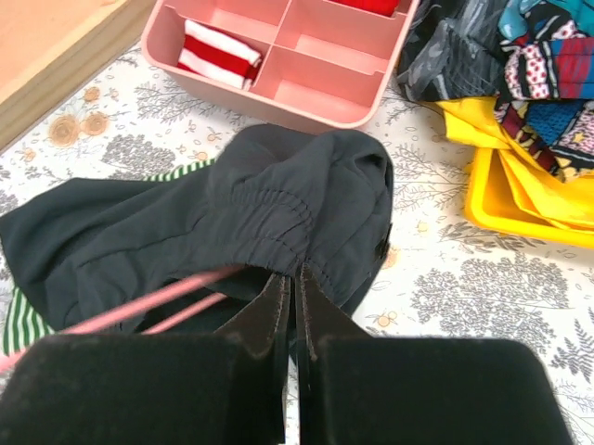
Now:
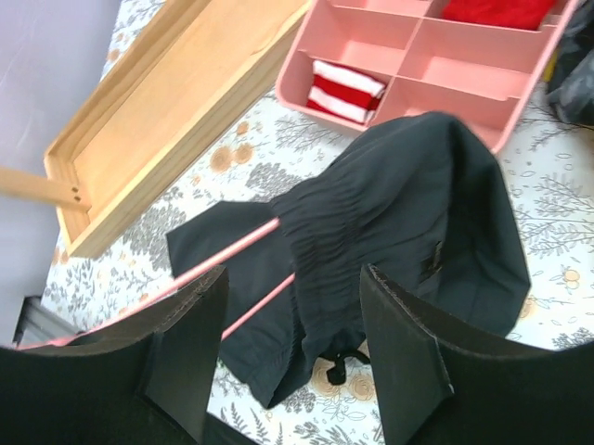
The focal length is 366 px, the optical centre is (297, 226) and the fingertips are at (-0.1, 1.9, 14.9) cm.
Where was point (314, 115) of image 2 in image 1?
[190, 77]
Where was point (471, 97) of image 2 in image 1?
[342, 71]
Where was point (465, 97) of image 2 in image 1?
[339, 71]
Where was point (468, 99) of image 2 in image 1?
[340, 73]
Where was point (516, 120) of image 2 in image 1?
[381, 96]
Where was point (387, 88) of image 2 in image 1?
[264, 57]
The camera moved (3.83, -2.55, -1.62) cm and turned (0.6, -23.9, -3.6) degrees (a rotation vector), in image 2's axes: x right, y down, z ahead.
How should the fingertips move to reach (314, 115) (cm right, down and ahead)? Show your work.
Same point in image 1: (190, 77)
Lens distortion: small
Without the rotation = (190, 77) rotated by (-0.6, 23.9, 3.6) degrees = (355, 84)
Parallax in x = 355 - 314 = 41 px
Pixels from centre = 355 - 297 = 58 px
Depth = (focal length * move right - pixels from centre * move ahead) / parallax = (366 * 3.83 - 58 * (-1.62)) / 41 = (1401.78 - (-93.96)) / 41 = 1495.74 / 41 = 36.5 cm
Right of the camera = (x - centre x) * depth / focal length = (314 - 297) * 36.5 / 366 = 1.7 cm
Down from the camera = (y - centre y) * depth / focal length = (115 - 226) * 36.5 / 366 = -11.1 cm
From the fingertips = (right, down, depth) - fingertips = (1.7, -11.1, 36.5) - (-0.1, 1.9, 14.9) = (1.8, -13.0, 21.6) cm
Is that point where the fingertips would close? no
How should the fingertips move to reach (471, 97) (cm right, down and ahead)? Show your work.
Same point in image 1: (342, 71)
Lens distortion: small
Without the rotation = (342, 71) rotated by (-0.6, 23.9, 3.6) degrees = (527, 60)
Parallax in x = 527 - 471 = 56 px
Pixels from centre = 527 - 297 = 230 px
Depth = (focal length * move right - pixels from centre * move ahead) / parallax = (366 * 3.83 - 230 * (-1.62)) / 56 = (1401.78 - (-372.6)) / 56 = 1774.38 / 56 = 31.7 cm
Right of the camera: about 15.2 cm
Down from the camera: about -11.3 cm
From the fingertips = (right, down, depth) - fingertips = (15.2, -11.3, 31.7) - (-0.1, 1.9, 14.9) = (15.3, -13.2, 16.8) cm
Is that point where the fingertips would close? no
